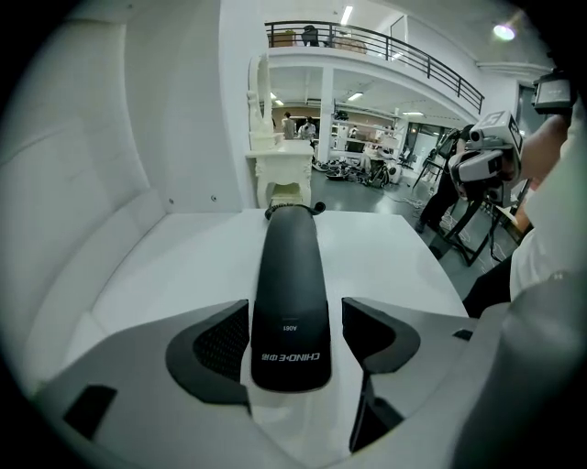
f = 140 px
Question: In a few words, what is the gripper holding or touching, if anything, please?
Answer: A black, clipper-like device

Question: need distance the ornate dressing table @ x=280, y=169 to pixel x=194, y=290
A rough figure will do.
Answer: Looks like 886 mm.

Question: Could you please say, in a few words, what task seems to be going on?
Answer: Handling a black hair clipper

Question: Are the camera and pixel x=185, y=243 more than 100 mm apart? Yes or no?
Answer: Yes.

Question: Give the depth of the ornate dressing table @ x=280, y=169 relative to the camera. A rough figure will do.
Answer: The ornate dressing table @ x=280, y=169 sits about 873 mm away.

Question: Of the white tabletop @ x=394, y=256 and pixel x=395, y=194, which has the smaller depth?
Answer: It's the white tabletop @ x=394, y=256.

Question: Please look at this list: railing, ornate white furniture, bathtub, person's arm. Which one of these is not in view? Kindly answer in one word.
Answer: Bathtub

